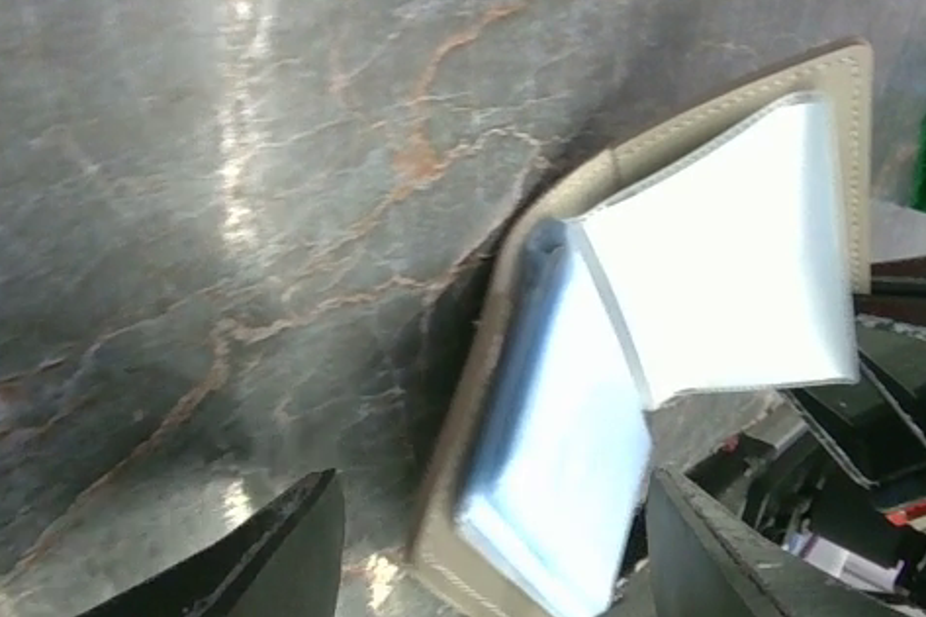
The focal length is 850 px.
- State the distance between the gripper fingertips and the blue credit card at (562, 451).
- about 4.1 cm
